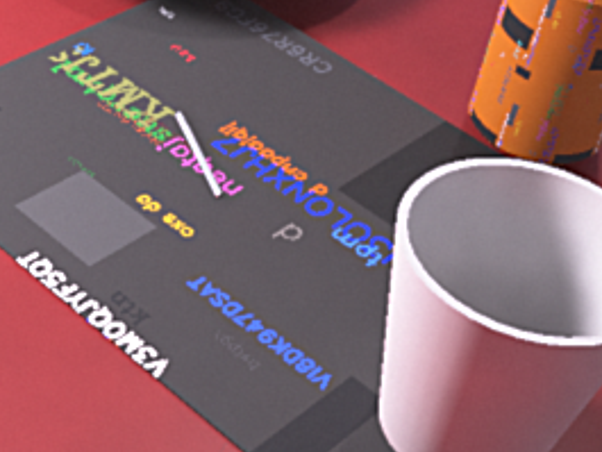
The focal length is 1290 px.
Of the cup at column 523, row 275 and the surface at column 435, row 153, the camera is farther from the surface at column 435, row 153.
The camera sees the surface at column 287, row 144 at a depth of 0.571 meters.
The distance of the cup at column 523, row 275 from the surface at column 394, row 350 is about 0.063 meters.
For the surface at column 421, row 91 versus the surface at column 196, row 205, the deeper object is the surface at column 421, row 91.
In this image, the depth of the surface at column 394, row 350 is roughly 0.425 meters.
